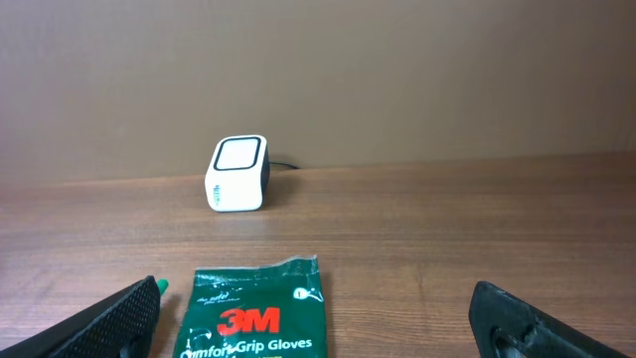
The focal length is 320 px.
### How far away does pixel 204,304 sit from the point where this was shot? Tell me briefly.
From the viewpoint of this photo, pixel 204,304 is 32.1 cm away.

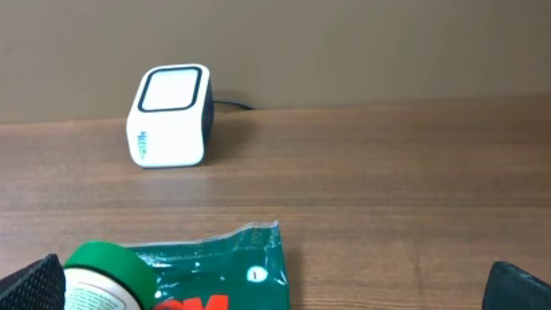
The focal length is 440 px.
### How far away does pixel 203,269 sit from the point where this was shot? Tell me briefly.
From the viewpoint of this photo, pixel 203,269 is 34.6 cm away.

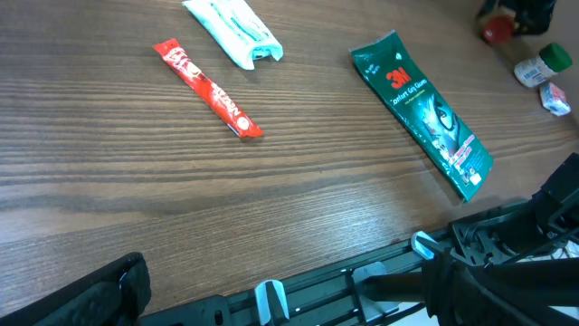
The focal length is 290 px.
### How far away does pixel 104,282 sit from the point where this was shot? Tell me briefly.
From the viewpoint of this photo, pixel 104,282 is 7.3 cm away.

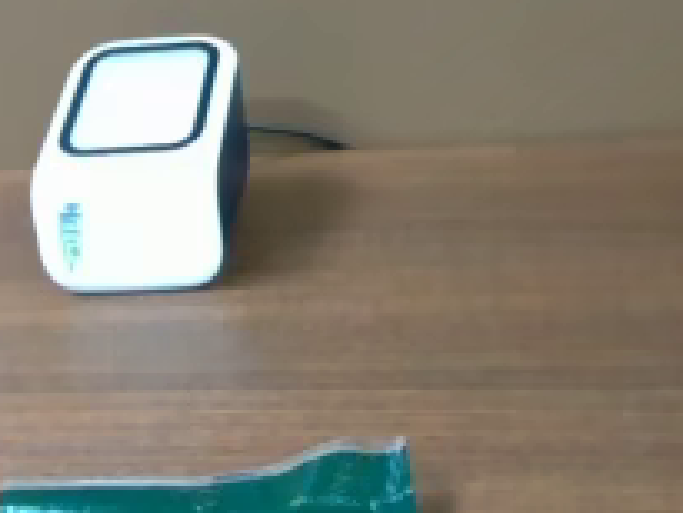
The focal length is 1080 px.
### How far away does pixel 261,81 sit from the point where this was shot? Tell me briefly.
From the viewpoint of this photo, pixel 261,81 is 63.4 cm away.

